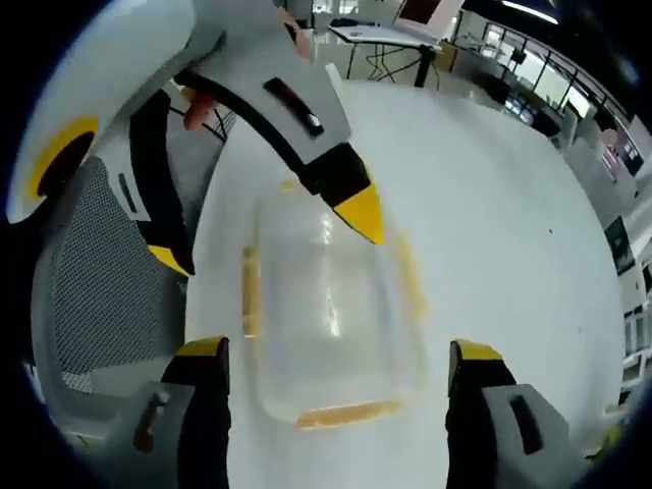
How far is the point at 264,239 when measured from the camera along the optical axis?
23.2 centimetres

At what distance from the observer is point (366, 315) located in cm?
20.0

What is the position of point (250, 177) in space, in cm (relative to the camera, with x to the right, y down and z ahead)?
(-11.6, -9.7, 27.4)

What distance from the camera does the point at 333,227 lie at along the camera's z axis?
241mm

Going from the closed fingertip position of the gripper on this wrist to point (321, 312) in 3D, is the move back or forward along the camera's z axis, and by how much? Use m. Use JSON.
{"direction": "forward", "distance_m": 0.072}

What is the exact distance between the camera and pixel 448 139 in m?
0.347

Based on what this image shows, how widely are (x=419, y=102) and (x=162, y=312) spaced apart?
647 mm

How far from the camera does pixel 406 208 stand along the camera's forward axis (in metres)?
0.258

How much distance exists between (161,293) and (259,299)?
13.1cm

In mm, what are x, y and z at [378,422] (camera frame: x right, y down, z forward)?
(42, 166, 152)

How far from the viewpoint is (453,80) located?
8.909ft

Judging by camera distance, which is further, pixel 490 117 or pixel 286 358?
pixel 490 117

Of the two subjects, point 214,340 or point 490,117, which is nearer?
point 214,340

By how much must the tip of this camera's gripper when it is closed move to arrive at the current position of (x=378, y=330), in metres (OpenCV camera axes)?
(0.032, 0.024, 0.066)

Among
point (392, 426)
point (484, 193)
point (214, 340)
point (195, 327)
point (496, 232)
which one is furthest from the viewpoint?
point (484, 193)

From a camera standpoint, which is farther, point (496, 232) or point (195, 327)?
point (496, 232)

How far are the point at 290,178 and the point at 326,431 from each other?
0.972 ft

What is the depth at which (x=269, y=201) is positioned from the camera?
0.839 feet

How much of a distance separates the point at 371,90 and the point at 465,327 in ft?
1.767

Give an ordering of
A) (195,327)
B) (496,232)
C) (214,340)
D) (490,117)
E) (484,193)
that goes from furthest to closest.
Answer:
(490,117) > (484,193) > (496,232) > (195,327) > (214,340)

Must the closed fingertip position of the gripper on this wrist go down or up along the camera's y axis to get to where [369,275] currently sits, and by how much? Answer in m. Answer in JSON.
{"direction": "up", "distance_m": 0.026}

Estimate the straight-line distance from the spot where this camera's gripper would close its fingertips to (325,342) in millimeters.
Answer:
71

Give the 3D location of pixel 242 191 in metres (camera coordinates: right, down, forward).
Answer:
(-0.121, -0.075, 0.263)

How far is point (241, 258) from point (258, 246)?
2.3cm

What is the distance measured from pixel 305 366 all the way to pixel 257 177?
0.241 m

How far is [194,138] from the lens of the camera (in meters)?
0.261

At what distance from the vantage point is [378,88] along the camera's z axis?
441 millimetres
